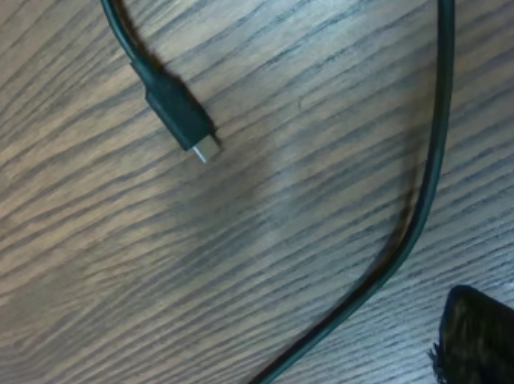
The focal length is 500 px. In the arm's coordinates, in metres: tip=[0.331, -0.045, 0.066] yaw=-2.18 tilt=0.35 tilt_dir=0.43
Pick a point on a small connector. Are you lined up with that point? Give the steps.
Small connector: pixel (174, 105)
Where the gripper would land: (272, 178)
Gap right in the picture: about -0.033 m
Gap up in the picture: about 0.023 m
Picture right, in the arm's axes = (cos(yaw), sin(yaw)) = (cos(-2.18), sin(-2.18)) = (-0.572, -0.820)
Picture up, in the arm's axes = (-sin(yaw), cos(yaw)) = (0.820, -0.572)
Move = gap right * picture right + gap up * picture up = -0.033 * (-0.572, -0.820) + 0.023 * (0.820, -0.572) = (0.038, 0.014) m
New position = tip + move = (0.331, -0.045) + (0.038, 0.014) = (0.369, -0.031) m
Length of the move = sqrt(0.038^2 + 0.014^2) = 0.040 m
Lined up (within 0.02 m)? 0.040 >= 0.02, so no
